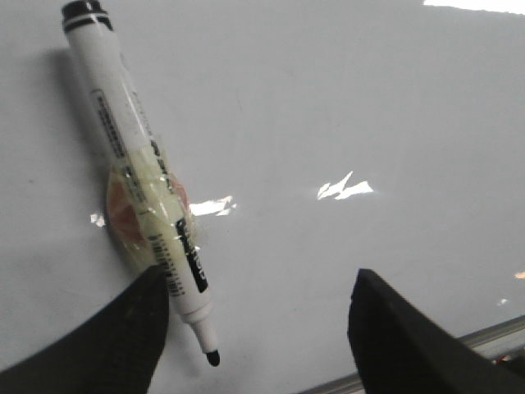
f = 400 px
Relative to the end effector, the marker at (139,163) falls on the left.
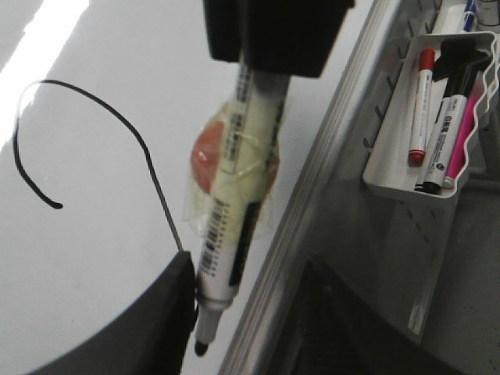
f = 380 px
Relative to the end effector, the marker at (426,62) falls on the right.
